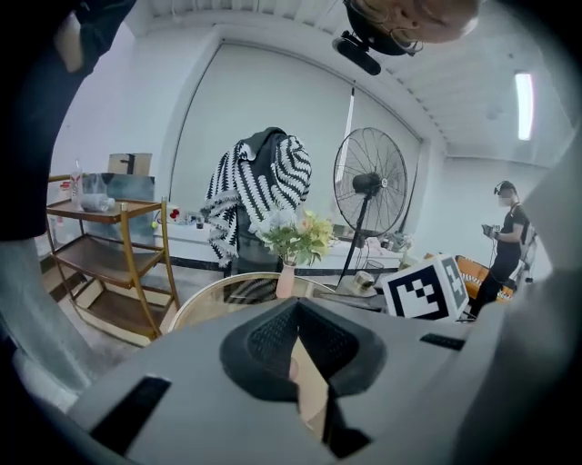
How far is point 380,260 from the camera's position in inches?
69.01

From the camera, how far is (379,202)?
91.7 cm

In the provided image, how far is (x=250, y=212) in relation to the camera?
70.3 centimetres

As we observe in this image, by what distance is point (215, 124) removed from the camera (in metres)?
1.02

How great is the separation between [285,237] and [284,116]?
141.1cm

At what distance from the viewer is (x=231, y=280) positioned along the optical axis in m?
0.49

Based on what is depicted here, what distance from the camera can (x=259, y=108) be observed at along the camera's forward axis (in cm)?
107.4

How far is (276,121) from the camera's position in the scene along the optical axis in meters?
1.16

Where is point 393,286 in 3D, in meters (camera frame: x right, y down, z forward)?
(0.111, 0.061, 0.123)

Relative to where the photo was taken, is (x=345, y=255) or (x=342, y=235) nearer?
(x=345, y=255)

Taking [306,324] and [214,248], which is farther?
[214,248]

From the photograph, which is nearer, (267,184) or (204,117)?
(267,184)

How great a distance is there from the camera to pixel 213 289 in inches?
16.42

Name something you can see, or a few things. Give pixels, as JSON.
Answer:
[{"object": "wooden shelf", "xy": [109, 264]}]

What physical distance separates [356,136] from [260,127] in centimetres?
90.3

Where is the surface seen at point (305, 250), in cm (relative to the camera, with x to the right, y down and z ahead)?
(3.6, 5.1, 35.6)

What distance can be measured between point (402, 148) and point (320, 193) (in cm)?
172.4

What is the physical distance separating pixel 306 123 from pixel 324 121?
22.1cm
